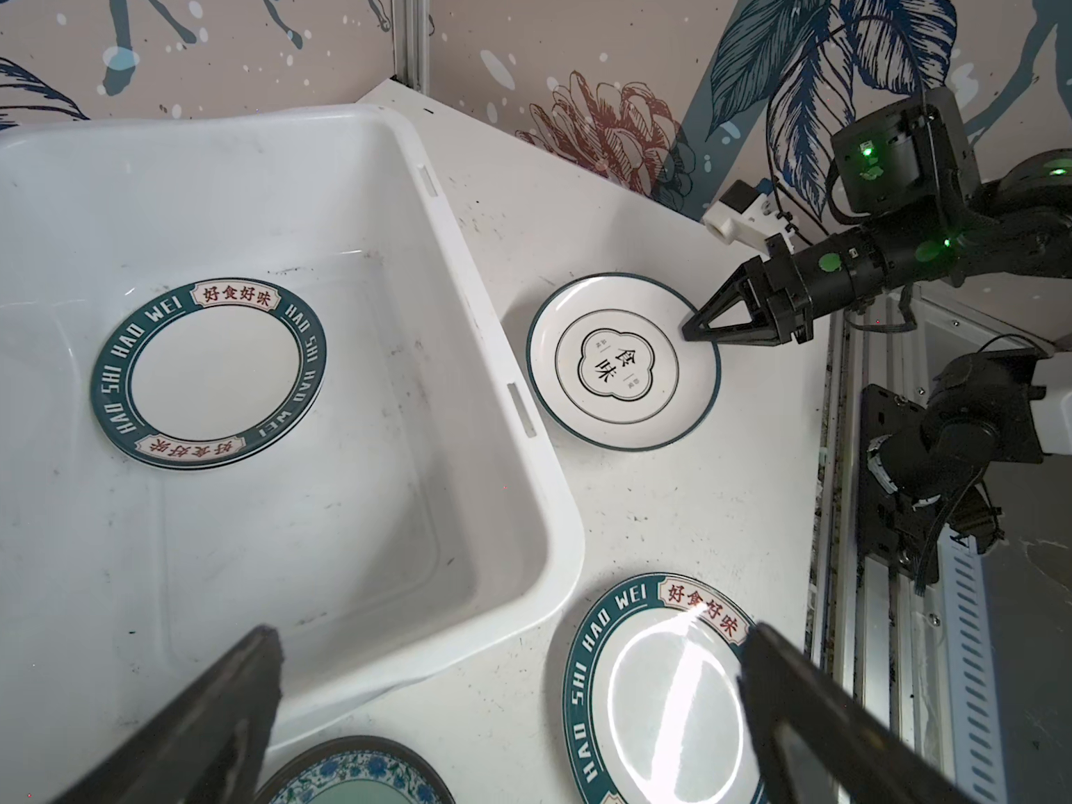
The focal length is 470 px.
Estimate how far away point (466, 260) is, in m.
0.35
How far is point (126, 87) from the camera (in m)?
0.42
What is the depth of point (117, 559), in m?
0.34
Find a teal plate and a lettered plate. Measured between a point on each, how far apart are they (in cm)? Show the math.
Teal plate: pixel (352, 770), depth ≈ 30.1 cm
Lettered plate: pixel (626, 382), depth ≈ 47.3 cm
Offset in the image plane ≈ 31.8 cm
Depth offset = 47.3 - 30.1 = 17.2 cm
Distance = √(offset in the image plane² + depth offset²) = √(31.8² + 17.2²) = 36.2 cm
